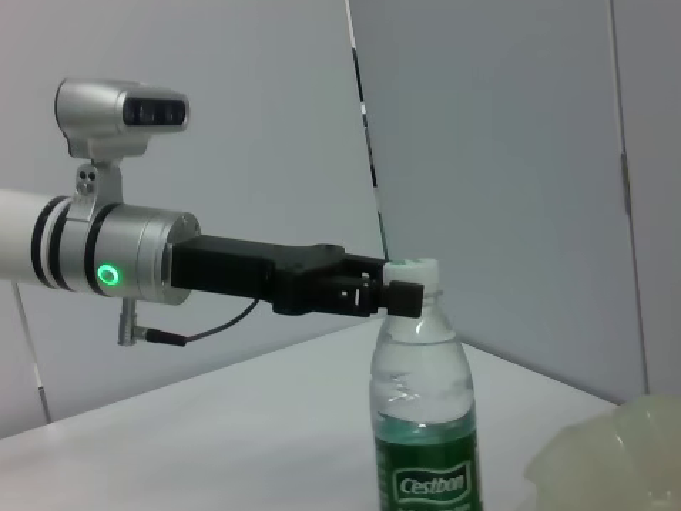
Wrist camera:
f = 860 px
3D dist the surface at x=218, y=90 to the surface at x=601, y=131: 0.428 m
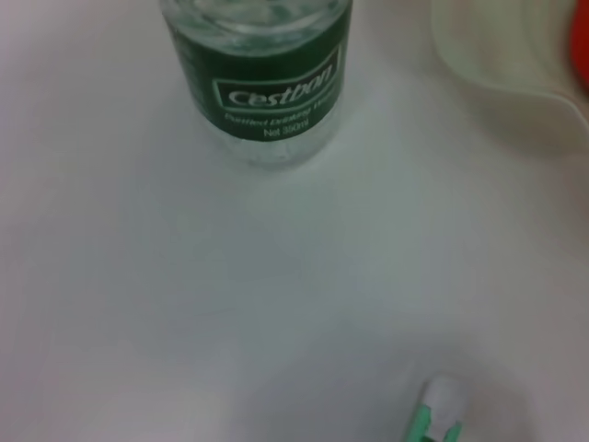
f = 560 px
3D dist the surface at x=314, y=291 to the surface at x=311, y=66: 0.086 m
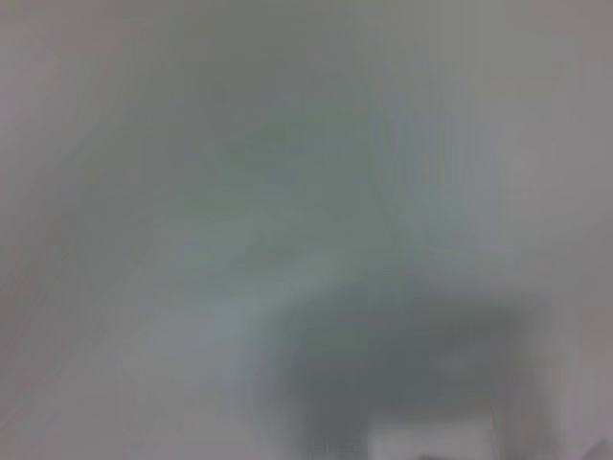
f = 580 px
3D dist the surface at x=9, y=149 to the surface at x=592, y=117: 0.213 m
